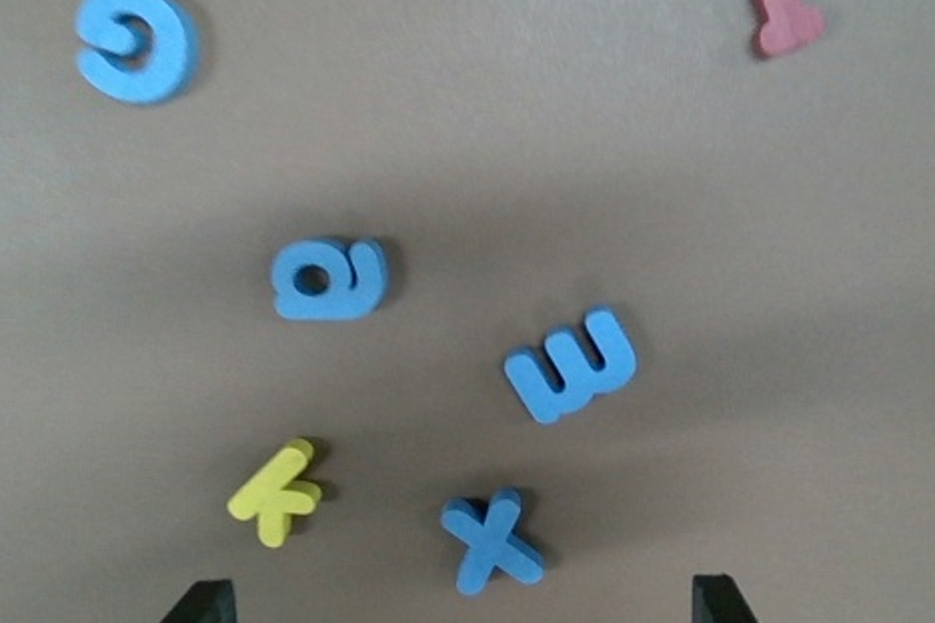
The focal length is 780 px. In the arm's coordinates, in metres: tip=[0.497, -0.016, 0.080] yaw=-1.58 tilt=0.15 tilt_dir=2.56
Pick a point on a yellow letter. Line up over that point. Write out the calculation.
Yellow letter: at (277, 491)
Going straight down, the gripper lands at: (502, 429)
Error right in the image: about -0.073 m
Error up in the image: about -0.020 m
Image right, in the arm's axes = (cos(yaw), sin(yaw)) = (cos(-1.58), sin(-1.58)) = (-0.009, -1.000)
Image up, in the arm's axes = (-sin(yaw), cos(yaw)) = (1.000, -0.009)
Move = error right * image right + error up * image up = -0.073 * (-0.009, -1.000) + (-0.020) * (1.000, -0.009) = (-0.019, 0.073) m
New position = tip + move = (0.497, -0.016) + (-0.019, 0.073) = (0.478, 0.057) m
Length of the move = sqrt((-0.019)^2 + 0.073^2) = 0.075 m
Lined up already (within 0.02 m)? 0.075 >= 0.02, so no
